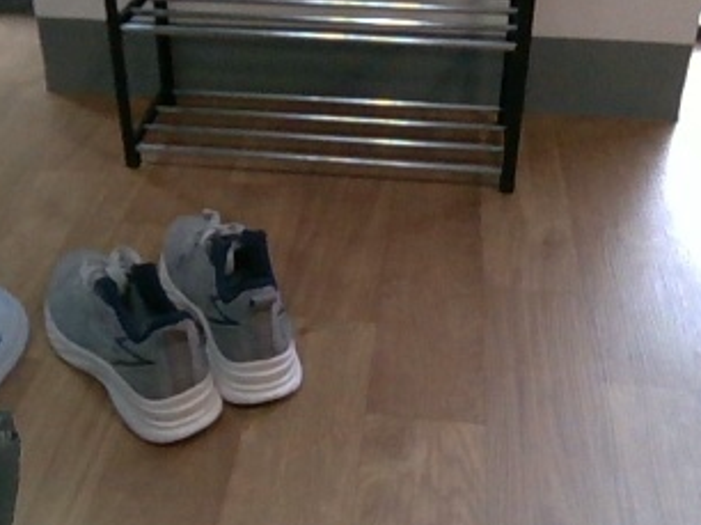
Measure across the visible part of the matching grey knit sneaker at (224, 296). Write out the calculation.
True size: about 17.2 cm
Edge pixels: (201, 216), (254, 401)
Apparent size = sqrt((254 - 201)^2 + (401 - 216)^2) = 192 px
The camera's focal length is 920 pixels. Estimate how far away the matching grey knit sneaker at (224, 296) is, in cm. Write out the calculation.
Distance = focal length * true size / apparent size = 920 * 17.2 / 192 = 82.4 cm
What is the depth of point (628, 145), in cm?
123.4
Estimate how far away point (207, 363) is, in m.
0.780
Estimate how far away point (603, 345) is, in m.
0.884
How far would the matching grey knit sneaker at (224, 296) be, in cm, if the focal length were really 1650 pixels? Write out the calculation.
Distance = focal length * true size / apparent size = 1650 * 17.2 / 192 = 147.8 cm
